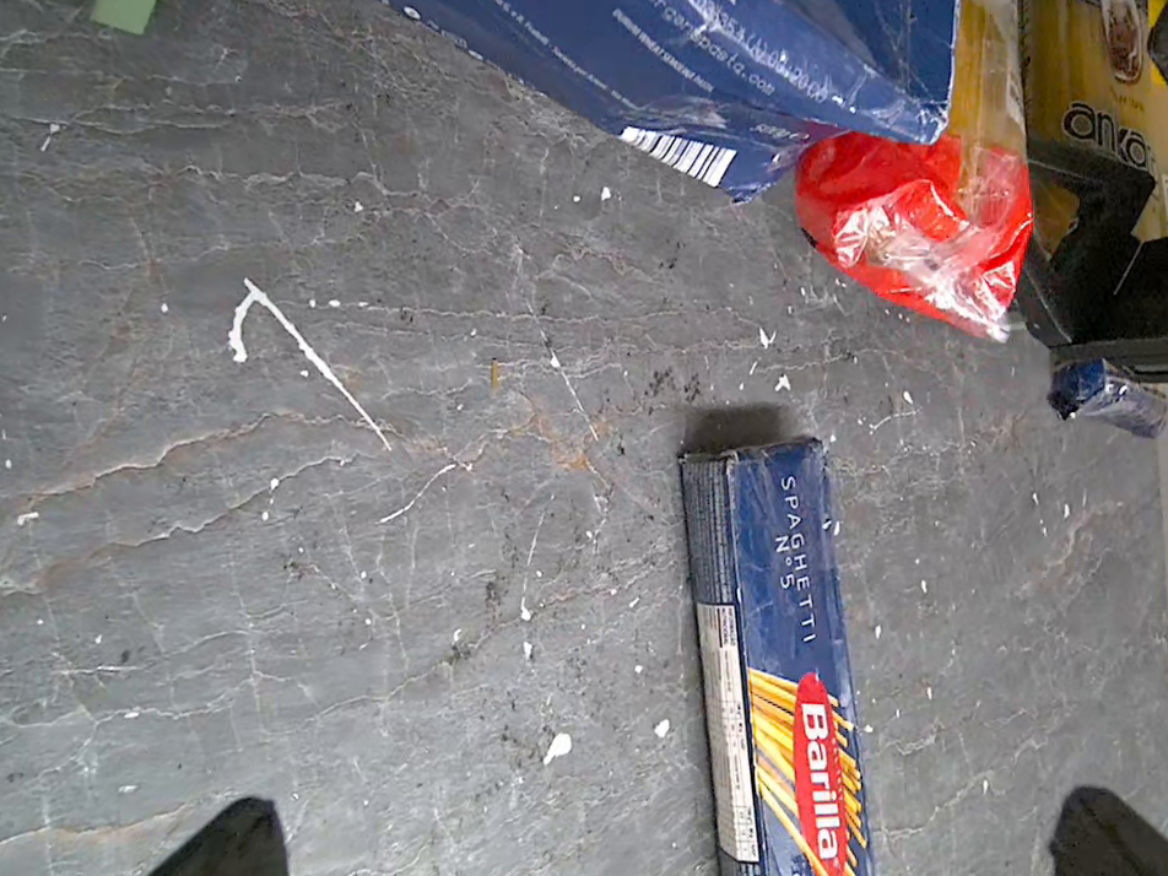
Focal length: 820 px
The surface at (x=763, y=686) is 3.4 centimetres above the table.
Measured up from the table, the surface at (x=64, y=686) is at 0.0 centimetres.
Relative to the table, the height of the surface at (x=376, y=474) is 0.0 centimetres.
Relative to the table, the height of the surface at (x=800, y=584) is 3.7 centimetres.
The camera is 28.8 centimetres above the table.
